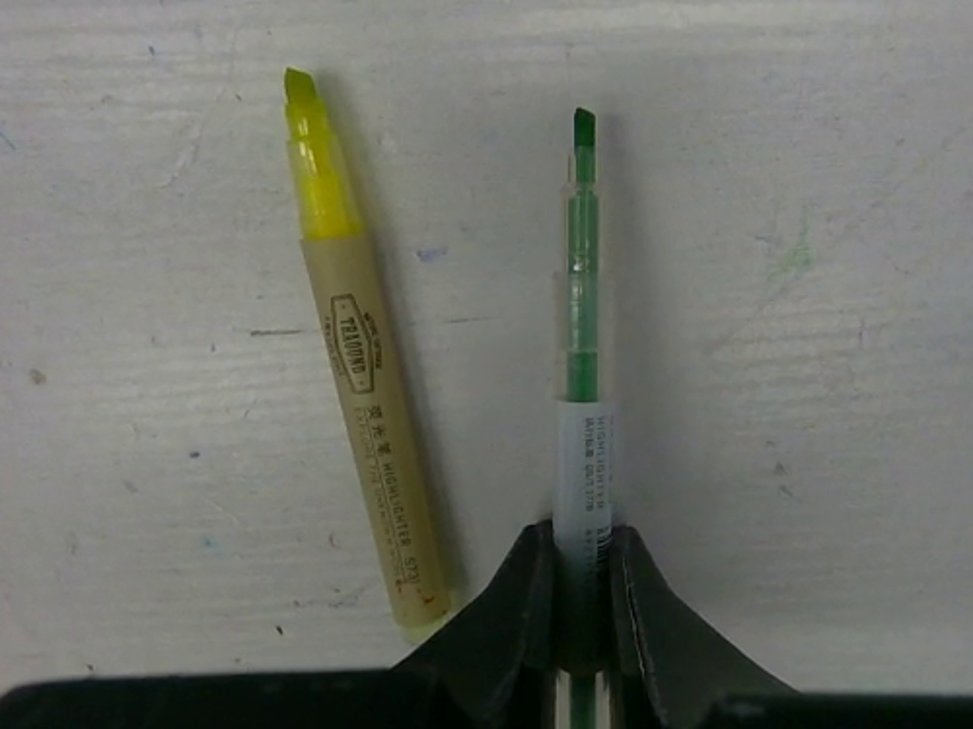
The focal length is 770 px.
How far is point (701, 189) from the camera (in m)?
0.127
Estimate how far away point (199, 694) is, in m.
0.035
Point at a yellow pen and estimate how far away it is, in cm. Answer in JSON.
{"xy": [337, 249], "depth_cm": 12.5}
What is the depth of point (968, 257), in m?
0.129
